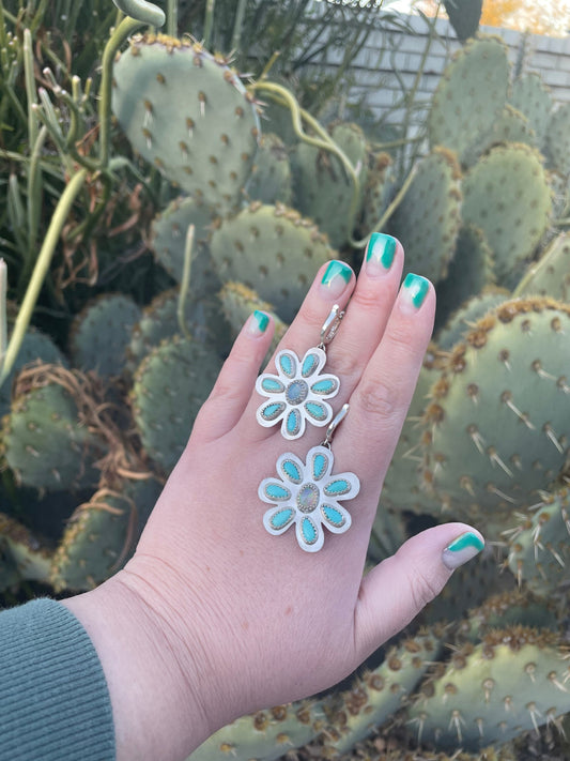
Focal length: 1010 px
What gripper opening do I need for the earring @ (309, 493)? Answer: 3.7 cm
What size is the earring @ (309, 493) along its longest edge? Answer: 6.0 cm
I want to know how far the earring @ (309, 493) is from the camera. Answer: 41.4 cm
